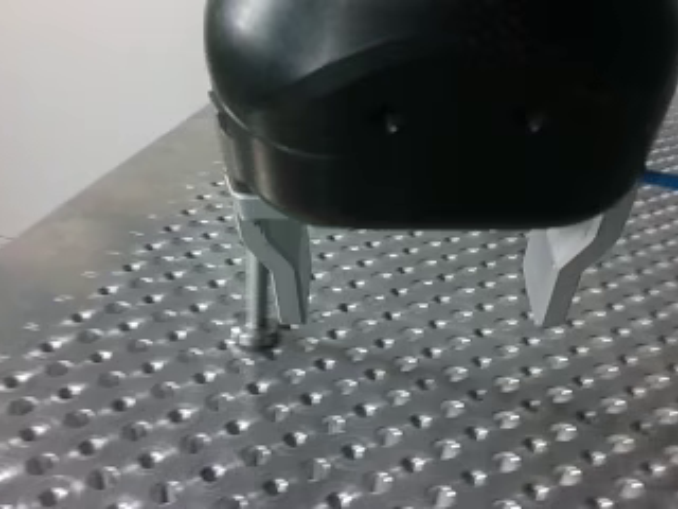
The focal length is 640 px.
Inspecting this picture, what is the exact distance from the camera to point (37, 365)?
0.239m

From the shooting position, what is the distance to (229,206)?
36.2 centimetres

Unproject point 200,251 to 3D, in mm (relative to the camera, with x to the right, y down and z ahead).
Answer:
(-67, -1, 317)

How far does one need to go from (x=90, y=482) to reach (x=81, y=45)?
1.270 metres

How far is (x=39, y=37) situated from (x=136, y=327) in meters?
1.248

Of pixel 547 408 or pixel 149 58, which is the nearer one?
pixel 547 408

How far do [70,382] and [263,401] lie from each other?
2.68 inches

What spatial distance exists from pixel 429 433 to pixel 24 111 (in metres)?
1.415

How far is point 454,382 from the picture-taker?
0.810ft

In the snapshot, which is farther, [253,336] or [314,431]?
[253,336]

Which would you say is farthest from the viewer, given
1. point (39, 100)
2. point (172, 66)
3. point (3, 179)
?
point (3, 179)

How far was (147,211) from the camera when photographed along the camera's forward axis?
1.144ft

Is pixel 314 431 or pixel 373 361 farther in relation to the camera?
pixel 373 361

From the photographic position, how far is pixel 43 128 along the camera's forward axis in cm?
141.3

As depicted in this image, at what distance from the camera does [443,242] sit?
0.343 metres

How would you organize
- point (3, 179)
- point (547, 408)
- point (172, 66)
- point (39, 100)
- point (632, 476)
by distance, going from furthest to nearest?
1. point (3, 179)
2. point (39, 100)
3. point (172, 66)
4. point (547, 408)
5. point (632, 476)

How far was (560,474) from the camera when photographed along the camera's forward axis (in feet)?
0.692

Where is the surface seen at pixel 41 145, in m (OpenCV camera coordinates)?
(-0.639, -0.234, 1.434)

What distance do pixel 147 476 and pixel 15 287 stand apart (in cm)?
12.5

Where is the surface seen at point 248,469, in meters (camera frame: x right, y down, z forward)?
(-0.028, 0.068, 0.204)

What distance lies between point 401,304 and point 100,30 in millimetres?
1180

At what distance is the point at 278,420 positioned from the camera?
223mm

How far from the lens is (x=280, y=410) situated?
22.9 centimetres
